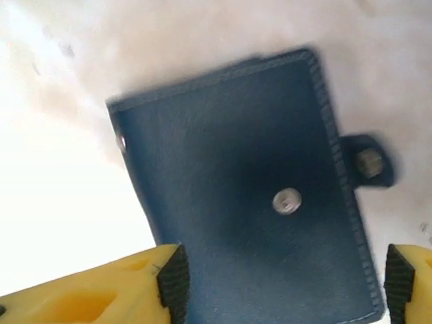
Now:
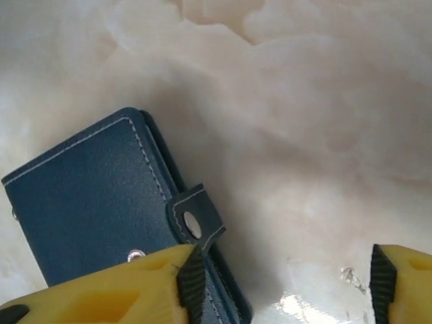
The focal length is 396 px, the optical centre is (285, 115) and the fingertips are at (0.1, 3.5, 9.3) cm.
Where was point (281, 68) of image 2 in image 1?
[393, 43]
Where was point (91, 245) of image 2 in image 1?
[223, 183]
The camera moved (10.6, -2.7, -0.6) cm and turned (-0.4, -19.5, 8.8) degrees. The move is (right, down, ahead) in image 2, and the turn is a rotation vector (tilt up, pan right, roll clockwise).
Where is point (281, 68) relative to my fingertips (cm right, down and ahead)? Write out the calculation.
Match in image 1: (393, 43)
Lens distortion: small
With the camera's turn undone = (393, 43) rotated by (0.4, 19.5, -8.8) degrees = (544, -2)
Disparity in x = 544 - 281 = 263 px
Pixels from centre = 544 - 285 = 259 px
Depth = (focal length · move right - pixels from centre · move ahead) / disparity = (396 · 10.6 - 259 · (-0.6)) / 263 = (4197.6 - (-155.4)) / 263 = 4353 / 263 = 16.6 cm
Right of the camera = (x - centre x) · depth / focal length = (281 - 285) · 16.6 / 396 = -0.2 cm
Down from the camera = (y - centre y) · depth / focal length = (68 - 115) · 16.6 / 396 = -2.0 cm
From the fingertips = (right, down, depth) - fingertips = (-0.2, -2.0, 16.6) - (0.1, 3.5, 9.3) = (-0.3, -5.5, 7.3) cm
Between the fingers? no
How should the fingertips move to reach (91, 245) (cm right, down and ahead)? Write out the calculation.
Match in image 1: (223, 183)
Lens distortion: small
With the camera's turn undone = (223, 183) rotated by (0.4, 19.5, -8.8) degrees = (370, 179)
Disparity in x = 370 - 91 = 279 px
Pixels from centre = 370 - 285 = 85 px
Depth = (focal length · move right - pixels from centre · move ahead) / disparity = (396 · 10.6 - 85 · (-0.6)) / 279 = (4197.6 - (-51)) / 279 = 4248.6 / 279 = 15.2 cm
Right of the camera = (x - centre x) · depth / focal length = (91 - 285) · 15.2 / 396 = -7.4 cm
Down from the camera = (y - centre y) · depth / focal length = (245 - 115) · 15.2 / 396 = 5.0 cm
From the fingertips = (right, down, depth) - fingertips = (-7.4, 5.0, 15.2) - (0.1, 3.5, 9.3) = (-7.5, 1.5, 5.9) cm
Between the fingers? no
